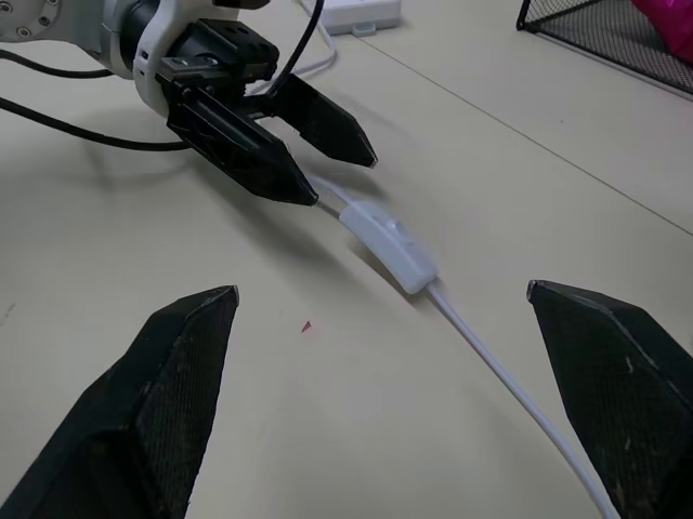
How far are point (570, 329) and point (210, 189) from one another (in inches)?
9.40

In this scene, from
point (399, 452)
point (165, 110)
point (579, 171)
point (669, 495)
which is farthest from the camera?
point (579, 171)

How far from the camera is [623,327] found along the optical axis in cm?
7.0

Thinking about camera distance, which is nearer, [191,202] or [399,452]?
[399,452]

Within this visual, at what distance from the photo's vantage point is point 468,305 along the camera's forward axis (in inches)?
8.87

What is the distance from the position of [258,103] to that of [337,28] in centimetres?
23.7

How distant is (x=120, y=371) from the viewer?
6.3 centimetres

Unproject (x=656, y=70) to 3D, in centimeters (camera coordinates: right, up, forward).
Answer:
(29.7, 17.8, 39.7)

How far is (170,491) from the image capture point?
6.5 cm

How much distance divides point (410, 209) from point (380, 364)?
4.34 inches

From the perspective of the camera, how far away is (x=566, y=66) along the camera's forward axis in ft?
1.343

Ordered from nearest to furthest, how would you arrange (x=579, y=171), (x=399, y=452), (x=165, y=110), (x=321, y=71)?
(x=399, y=452) < (x=165, y=110) < (x=579, y=171) < (x=321, y=71)

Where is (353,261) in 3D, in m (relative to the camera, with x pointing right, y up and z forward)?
(0.007, -0.001, 0.242)

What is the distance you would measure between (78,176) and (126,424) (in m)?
0.278

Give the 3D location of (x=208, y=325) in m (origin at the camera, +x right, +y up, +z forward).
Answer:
(-0.026, -0.013, 0.083)

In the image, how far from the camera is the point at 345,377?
0.196 metres

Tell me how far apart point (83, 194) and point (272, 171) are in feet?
0.503

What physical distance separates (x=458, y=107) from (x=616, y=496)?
33.5cm

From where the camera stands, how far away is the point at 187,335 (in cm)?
7.3

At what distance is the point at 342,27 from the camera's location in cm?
43.8

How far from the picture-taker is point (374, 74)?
0.388m

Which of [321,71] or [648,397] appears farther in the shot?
[321,71]

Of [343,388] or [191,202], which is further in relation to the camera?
[191,202]
